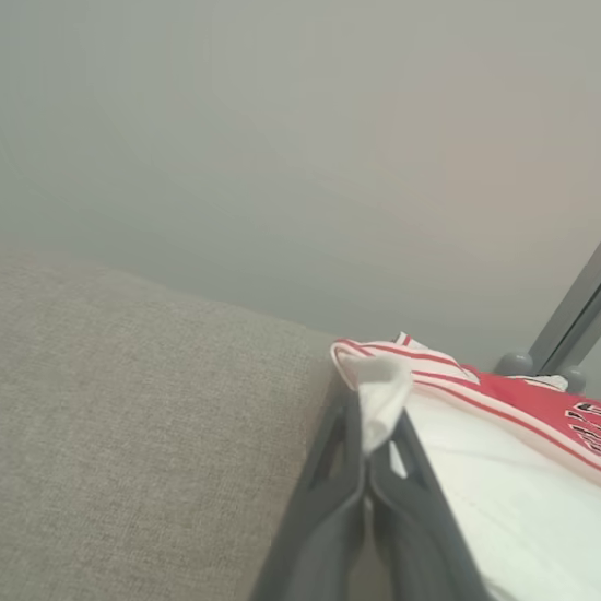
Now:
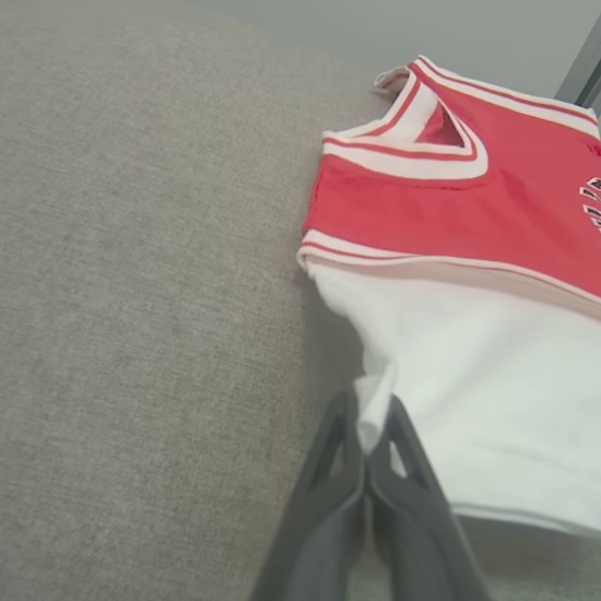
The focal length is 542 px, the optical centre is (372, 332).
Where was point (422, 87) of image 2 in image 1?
hidden
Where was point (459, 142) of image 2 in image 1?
out of view
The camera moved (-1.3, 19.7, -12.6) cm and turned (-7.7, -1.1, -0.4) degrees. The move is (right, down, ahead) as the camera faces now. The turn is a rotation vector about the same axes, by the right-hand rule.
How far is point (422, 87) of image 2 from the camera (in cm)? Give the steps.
In image 1: hidden, so can't triangulate
Depth by eye ~ 33.4 cm
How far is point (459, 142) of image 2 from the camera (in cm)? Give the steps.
In image 1: out of view, so can't triangulate
Depth by eye ~ 30.7 cm
